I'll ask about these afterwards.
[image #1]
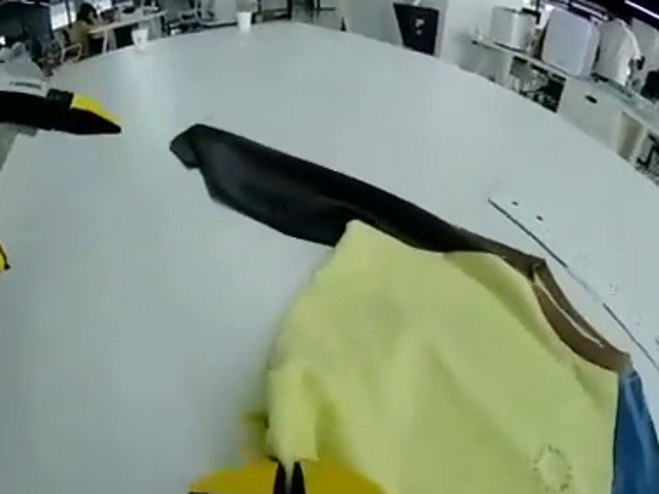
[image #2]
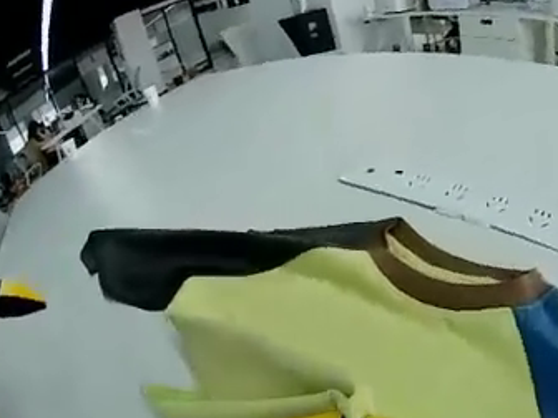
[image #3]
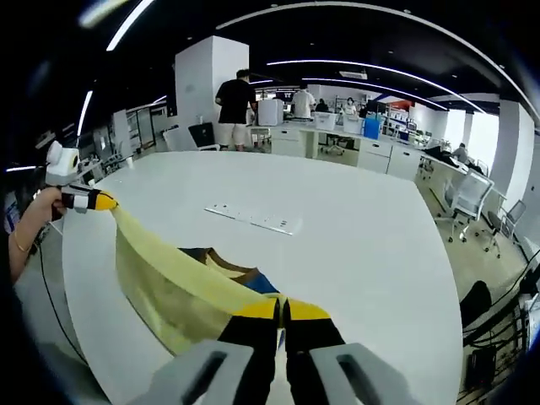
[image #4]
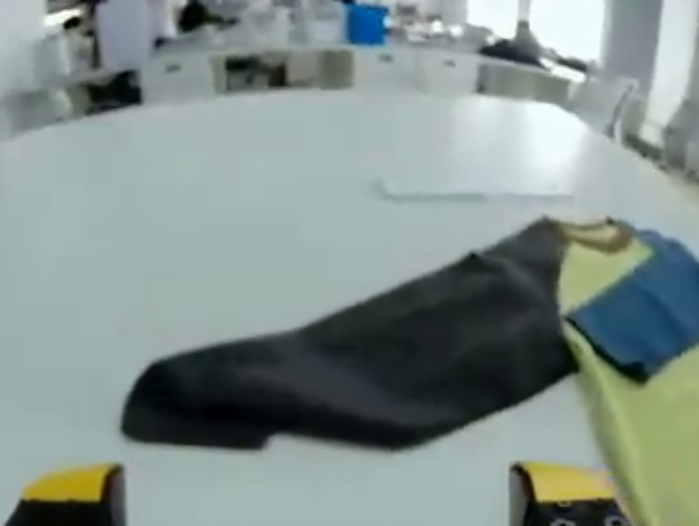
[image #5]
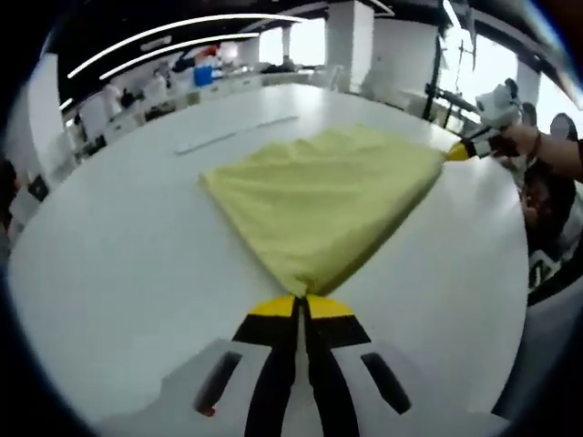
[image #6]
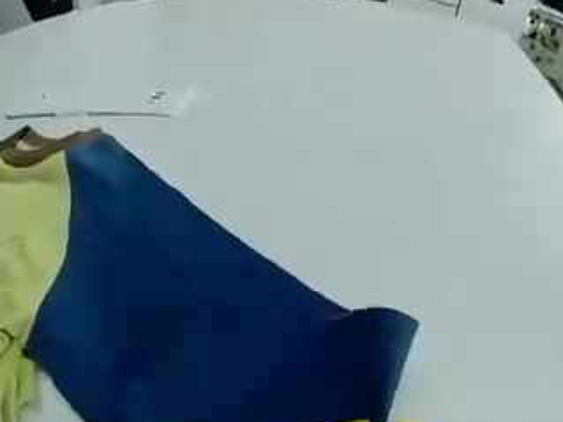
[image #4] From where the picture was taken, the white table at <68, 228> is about 37.9 centimetres away.
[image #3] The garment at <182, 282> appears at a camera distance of 13.3 centimetres.
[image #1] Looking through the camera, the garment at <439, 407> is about 19.8 centimetres away.
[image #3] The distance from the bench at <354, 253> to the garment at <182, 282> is 35.0 centimetres.
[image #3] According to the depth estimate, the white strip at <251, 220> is 47.6 centimetres from the camera.
